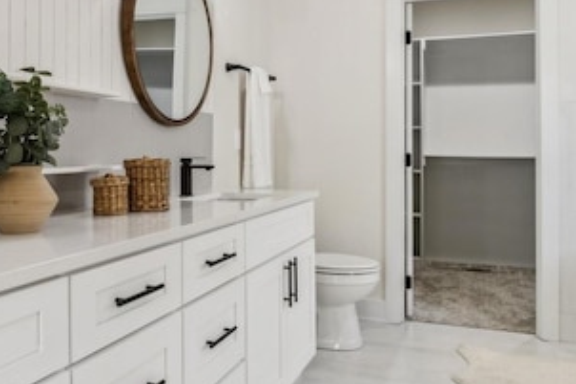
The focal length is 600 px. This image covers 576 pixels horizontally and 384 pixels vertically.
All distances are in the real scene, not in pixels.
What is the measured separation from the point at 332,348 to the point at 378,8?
2088mm

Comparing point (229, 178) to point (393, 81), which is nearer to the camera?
point (229, 178)

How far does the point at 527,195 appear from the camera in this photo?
5.33 m

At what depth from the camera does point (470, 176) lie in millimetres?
5472

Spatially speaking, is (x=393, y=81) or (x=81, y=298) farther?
(x=393, y=81)

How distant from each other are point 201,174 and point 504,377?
173cm

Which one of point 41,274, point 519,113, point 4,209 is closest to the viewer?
point 41,274

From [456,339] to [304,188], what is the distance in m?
1.29

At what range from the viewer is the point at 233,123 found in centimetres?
326

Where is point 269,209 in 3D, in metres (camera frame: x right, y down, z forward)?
(-0.07, 0.06, 2.12)

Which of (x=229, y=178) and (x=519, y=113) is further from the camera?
(x=519, y=113)

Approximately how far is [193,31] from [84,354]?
1.89m

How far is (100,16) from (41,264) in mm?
1293

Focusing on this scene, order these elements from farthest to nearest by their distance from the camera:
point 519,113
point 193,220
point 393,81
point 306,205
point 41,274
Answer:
1. point 519,113
2. point 393,81
3. point 306,205
4. point 193,220
5. point 41,274

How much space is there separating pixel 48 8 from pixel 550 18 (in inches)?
113

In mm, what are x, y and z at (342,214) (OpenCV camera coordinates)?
(338, 143, 3948)

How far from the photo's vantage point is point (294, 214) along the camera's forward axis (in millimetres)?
2501

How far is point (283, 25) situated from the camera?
4009mm

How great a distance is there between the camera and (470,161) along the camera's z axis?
546cm

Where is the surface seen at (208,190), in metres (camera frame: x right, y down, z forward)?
(-0.39, -0.01, 2.90)

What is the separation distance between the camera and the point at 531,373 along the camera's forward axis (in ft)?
10.0

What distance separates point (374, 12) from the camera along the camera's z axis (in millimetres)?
3843

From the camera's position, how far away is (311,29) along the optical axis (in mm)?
3961
